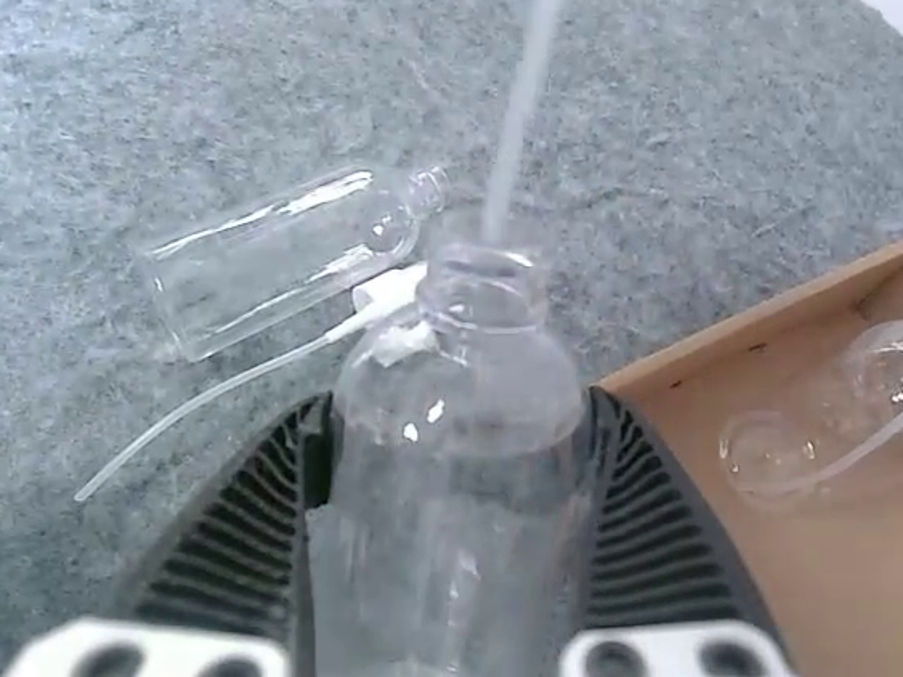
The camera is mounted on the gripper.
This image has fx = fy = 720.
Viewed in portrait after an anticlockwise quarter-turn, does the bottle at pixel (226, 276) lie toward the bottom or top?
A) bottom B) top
A
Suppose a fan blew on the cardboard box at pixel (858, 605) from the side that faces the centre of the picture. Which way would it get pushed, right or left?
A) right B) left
A
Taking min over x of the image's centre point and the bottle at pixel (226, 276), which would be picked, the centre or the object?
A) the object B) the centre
A
